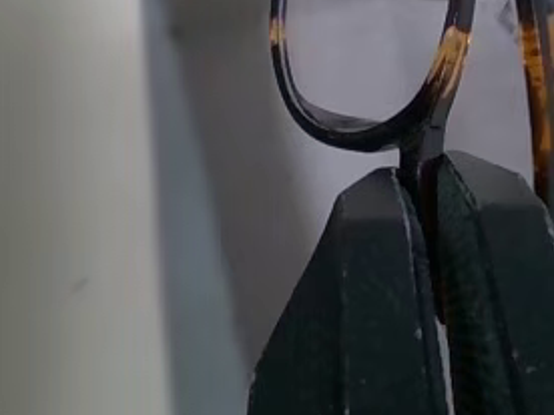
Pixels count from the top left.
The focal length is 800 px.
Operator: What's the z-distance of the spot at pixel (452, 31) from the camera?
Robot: 10.2 cm
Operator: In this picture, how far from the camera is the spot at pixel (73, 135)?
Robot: 19.2 cm
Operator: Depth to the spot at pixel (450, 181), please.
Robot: 8.6 cm
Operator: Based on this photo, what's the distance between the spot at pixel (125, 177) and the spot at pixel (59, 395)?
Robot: 5.0 cm
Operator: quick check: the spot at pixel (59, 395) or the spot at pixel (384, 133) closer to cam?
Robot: the spot at pixel (384, 133)
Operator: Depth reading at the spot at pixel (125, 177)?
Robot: 18.6 cm
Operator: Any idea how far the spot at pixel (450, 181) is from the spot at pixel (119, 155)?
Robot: 11.7 cm
